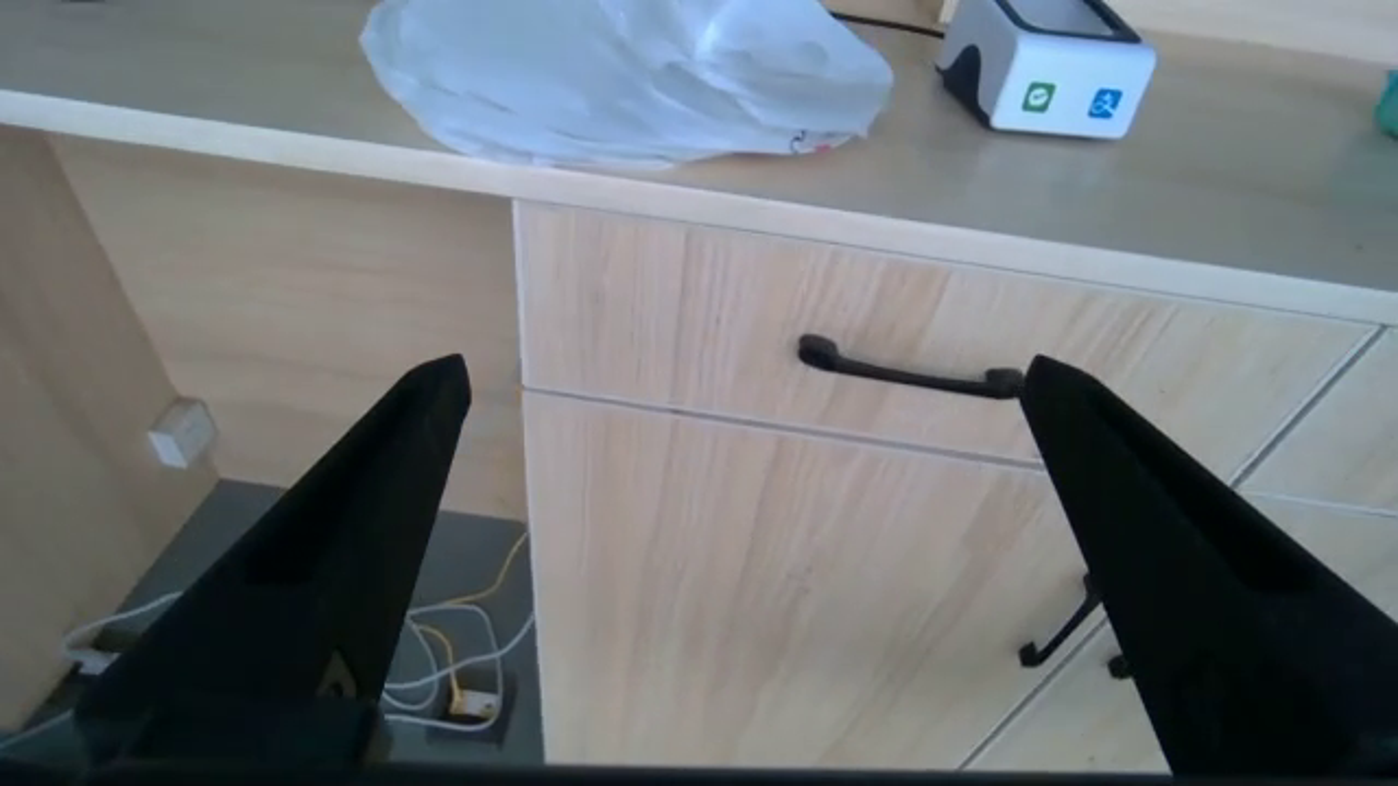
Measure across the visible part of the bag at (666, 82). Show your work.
Physical size: about 26.1 cm
Edge pixels: (383, 82), (890, 82)
Size in pixels = 890 - 383 = 507 px
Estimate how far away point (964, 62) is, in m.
0.475
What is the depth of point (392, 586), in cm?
9.7
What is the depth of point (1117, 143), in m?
0.460
